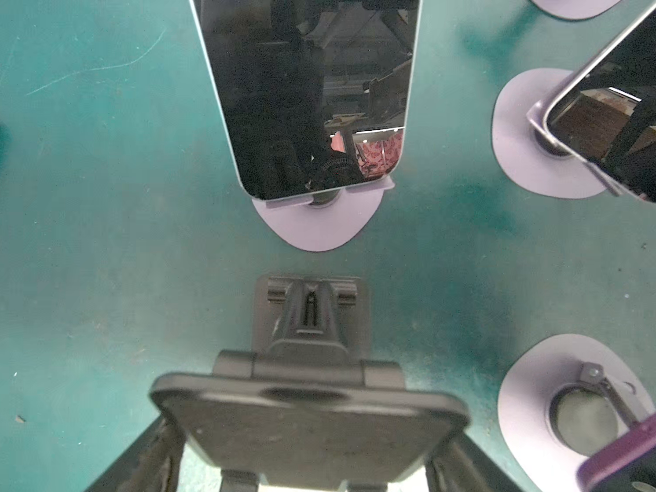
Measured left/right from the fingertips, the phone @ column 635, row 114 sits 0.147m right.
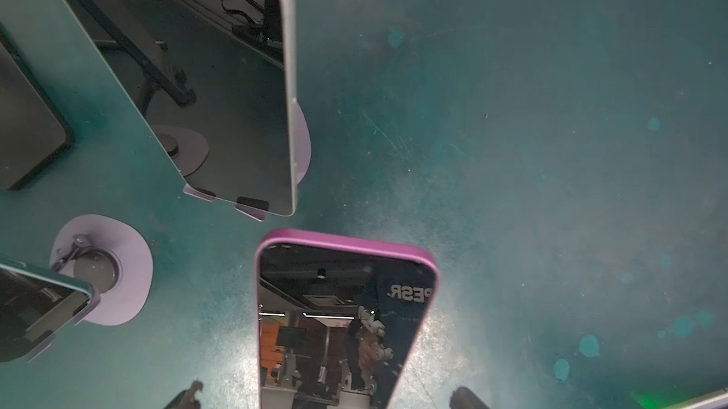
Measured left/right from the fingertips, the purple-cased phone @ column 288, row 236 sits 0.012m left.
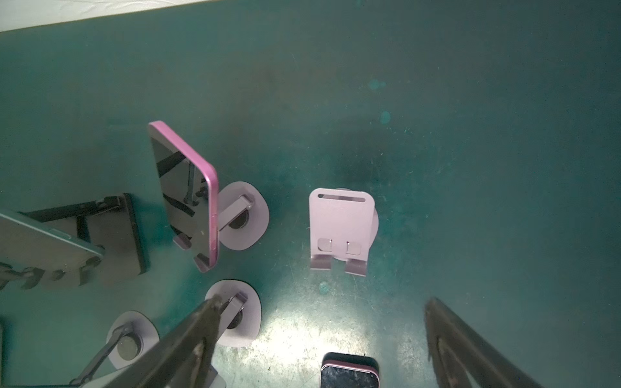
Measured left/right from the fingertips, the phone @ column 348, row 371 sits 0.033m right.
